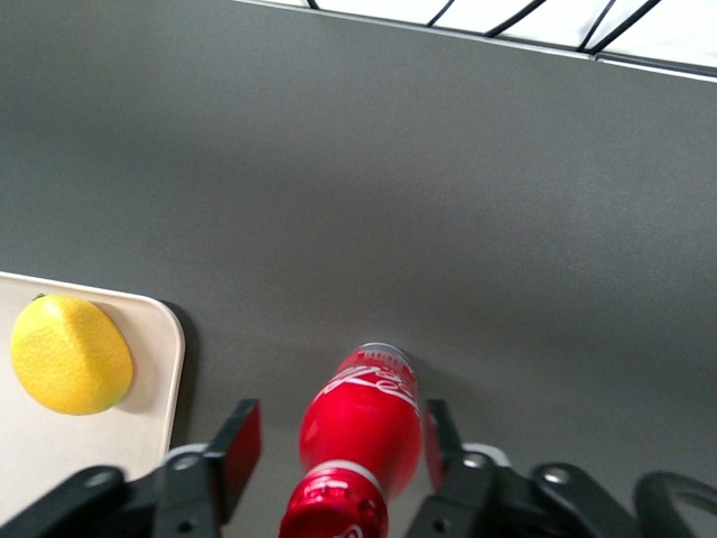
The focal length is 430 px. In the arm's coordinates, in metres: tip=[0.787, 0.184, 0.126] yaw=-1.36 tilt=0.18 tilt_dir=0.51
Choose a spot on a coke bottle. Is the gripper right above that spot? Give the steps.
Coke bottle: pixel (364, 420)
Where the gripper would land: (336, 417)
Error right in the picture ≈ 0.010 m
Error up in the picture ≈ -0.001 m
Picture right, in the arm's axes = (cos(yaw), sin(yaw)) = (cos(-1.36), sin(-1.36)) = (0.209, -0.978)
Picture up, in the arm's axes = (-sin(yaw), cos(yaw)) = (0.978, 0.209)
Move = error right * picture right + error up * picture up = 0.010 * (0.209, -0.978) + (-0.001) * (0.978, 0.209) = (0.001, -0.010) m
Target = tip + move = (0.787, 0.184) + (0.001, -0.010) = (0.788, 0.174) m
Length of the move = sqrt(0.001^2 + (-0.010)^2) = 0.010 m
Lined up (within 0.02 m)? 0.010 < 0.02, so yes
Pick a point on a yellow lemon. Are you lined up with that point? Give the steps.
Yellow lemon: pixel (71, 354)
Where the gripper would land: (336, 417)
Error right in the picture ≈ -0.172 m
Error up in the picture ≈ 0.011 m
Picture right, in the arm's axes = (cos(yaw), sin(yaw)) = (cos(-1.36), sin(-1.36)) = (0.209, -0.978)
Picture up, in the arm's axes = (-sin(yaw), cos(yaw)) = (0.978, 0.209)
Move = error right * picture right + error up * picture up = -0.172 * (0.209, -0.978) + 0.011 * (0.978, 0.209) = (-0.025, 0.171) m
Target = tip + move = (0.787, 0.184) + (-0.025, 0.171) = (0.762, 0.355) m
Length of the move = sqrt((-0.025)^2 + 0.171^2) = 0.173 m
Lined up (within 0.02 m)? 0.173 >= 0.02, so no
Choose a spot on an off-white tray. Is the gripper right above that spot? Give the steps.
Off-white tray: pixel (45, 460)
Where the gripper would land: (336, 417)
Error right in the picture ≈ -0.227 m
Error up in the picture ≈ -0.069 m
Picture right, in the arm's axes = (cos(yaw), sin(yaw)) = (cos(-1.36), sin(-1.36)) = (0.209, -0.978)
Picture up, in the arm's axes = (-sin(yaw), cos(yaw)) = (0.978, 0.209)
Move = error right * picture right + error up * picture up = -0.227 * (0.209, -0.978) + (-0.069) * (0.978, 0.209) = (-0.115, 0.208) m
Target = tip + move = (0.787, 0.184) + (-0.115, 0.208) = (0.672, 0.392) m
Length of the move = sqrt((-0.115)^2 + 0.208^2) = 0.238 m
Lined up (within 0.02 m)? 0.238 >= 0.02, so no
